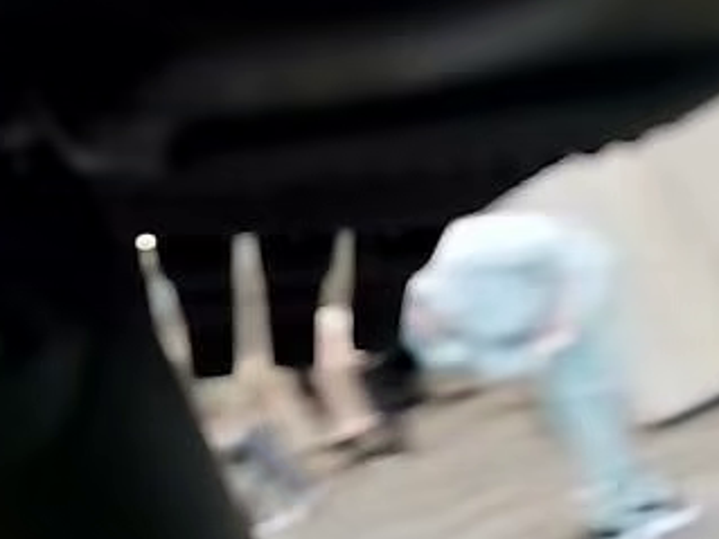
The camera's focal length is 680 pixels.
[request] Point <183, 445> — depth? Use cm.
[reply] approx. 6.6 cm
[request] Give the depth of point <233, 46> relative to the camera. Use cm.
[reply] approx. 5.2 cm
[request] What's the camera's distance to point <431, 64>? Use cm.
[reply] approx. 5.5 cm
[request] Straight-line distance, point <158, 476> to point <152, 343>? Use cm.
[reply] approx. 1.3 cm
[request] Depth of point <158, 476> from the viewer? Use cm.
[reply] approx. 6.2 cm
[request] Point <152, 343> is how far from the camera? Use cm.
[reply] approx. 6.4 cm
